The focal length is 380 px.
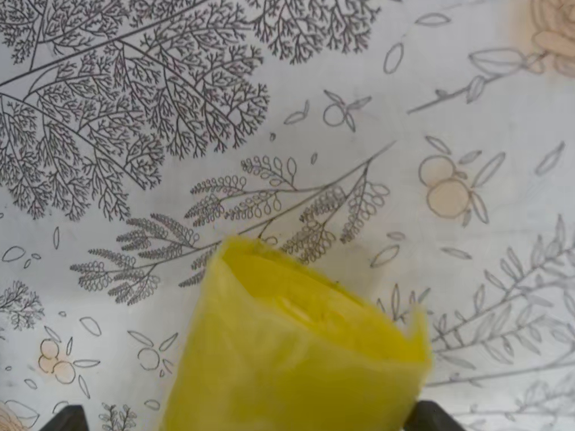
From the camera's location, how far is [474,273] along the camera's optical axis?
110 mm

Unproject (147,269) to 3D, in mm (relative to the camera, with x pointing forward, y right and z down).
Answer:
(124, -47, 17)

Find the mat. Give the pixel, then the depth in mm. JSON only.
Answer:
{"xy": [518, 272], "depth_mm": 109}

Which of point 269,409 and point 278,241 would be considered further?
point 278,241

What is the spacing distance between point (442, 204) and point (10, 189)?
5.58 inches

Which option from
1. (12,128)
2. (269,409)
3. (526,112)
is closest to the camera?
(269,409)

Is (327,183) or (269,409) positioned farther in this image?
(327,183)

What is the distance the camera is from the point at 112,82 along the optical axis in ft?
0.378

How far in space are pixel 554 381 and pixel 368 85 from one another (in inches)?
3.47

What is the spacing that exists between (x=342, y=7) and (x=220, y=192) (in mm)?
59

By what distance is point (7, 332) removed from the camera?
0.451ft

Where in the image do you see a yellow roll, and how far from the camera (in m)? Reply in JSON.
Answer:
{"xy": [286, 390], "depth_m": 0.074}

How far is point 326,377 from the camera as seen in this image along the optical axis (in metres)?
0.074

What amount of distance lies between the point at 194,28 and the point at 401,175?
0.071 meters

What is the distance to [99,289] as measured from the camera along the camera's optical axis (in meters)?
0.128

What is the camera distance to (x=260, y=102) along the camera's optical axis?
110 millimetres

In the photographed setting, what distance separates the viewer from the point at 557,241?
0.106m

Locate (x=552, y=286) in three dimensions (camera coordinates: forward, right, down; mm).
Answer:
(108, 67, 17)

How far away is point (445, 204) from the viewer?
10.8 cm
